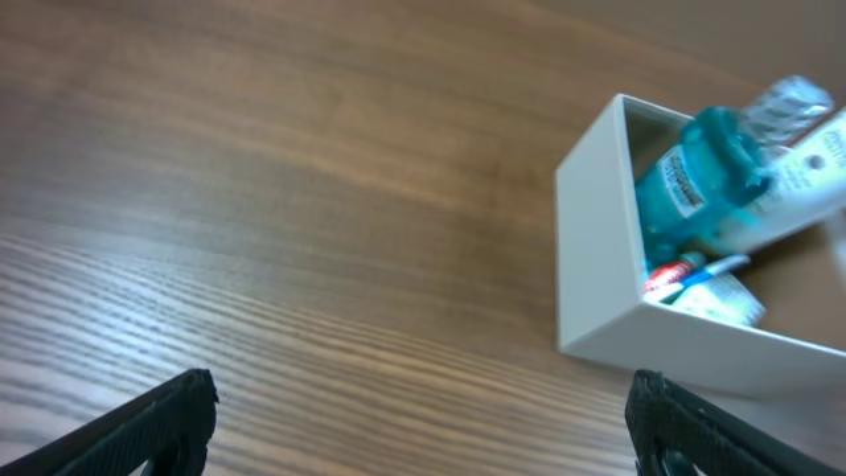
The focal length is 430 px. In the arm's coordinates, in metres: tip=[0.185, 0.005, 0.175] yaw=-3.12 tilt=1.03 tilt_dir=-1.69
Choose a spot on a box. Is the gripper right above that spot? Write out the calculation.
Box: pixel (780, 358)
Spot straight below the gripper: (345, 460)
Offset right in the image ≈ 0.264 m
Offset up in the image ≈ 0.058 m
Image right, in the arm's axes = (cos(yaw), sin(yaw)) = (cos(-3.12), sin(-3.12)) = (-1.000, -0.022)
Image up, in the arm's axes = (-sin(yaw), cos(yaw)) = (0.022, -1.000)
Move = offset right * image right + offset up * image up = 0.264 * (-1.000, -0.022) + 0.058 * (0.022, -1.000) = (-0.263, -0.064) m
Goal = tip + move = (0.185, 0.005) + (-0.263, -0.064) = (-0.078, -0.059) m
Distance to move = sqrt((-0.263)^2 + (-0.064)^2) = 0.271 m
Lined up (within 0.02 m)? 0.271 >= 0.02, so no
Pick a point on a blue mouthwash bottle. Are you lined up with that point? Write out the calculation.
Blue mouthwash bottle: pixel (709, 177)
Spot straight below the gripper: (345, 460)
Offset right in the image ≈ 0.222 m
Offset up in the image ≈ 0.172 m
Image right, in the arm's axes = (cos(yaw), sin(yaw)) = (cos(-3.12), sin(-3.12)) = (-1.000, -0.022)
Image up, in the arm's axes = (-sin(yaw), cos(yaw)) = (0.022, -1.000)
Move = offset right * image right + offset up * image up = 0.222 * (-1.000, -0.022) + 0.172 * (0.022, -1.000) = (-0.218, -0.177) m
Goal = tip + move = (0.185, 0.005) + (-0.218, -0.177) = (-0.033, -0.172) m
Distance to move = sqrt((-0.218)^2 + (-0.177)^2) = 0.281 m
Lined up (within 0.02 m)? 0.281 >= 0.02, so no
